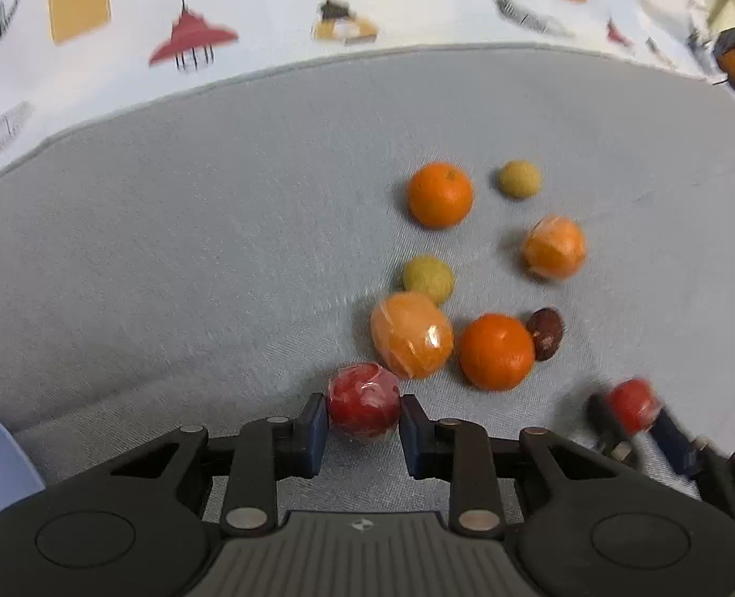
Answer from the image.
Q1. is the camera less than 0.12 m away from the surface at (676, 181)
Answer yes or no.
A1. No

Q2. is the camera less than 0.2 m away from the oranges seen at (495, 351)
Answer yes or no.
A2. Yes

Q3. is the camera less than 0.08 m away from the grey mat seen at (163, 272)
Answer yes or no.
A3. No

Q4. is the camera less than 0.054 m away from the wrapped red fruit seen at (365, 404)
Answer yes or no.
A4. No

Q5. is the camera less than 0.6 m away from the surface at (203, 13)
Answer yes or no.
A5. Yes

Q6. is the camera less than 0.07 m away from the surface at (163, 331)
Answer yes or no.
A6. No

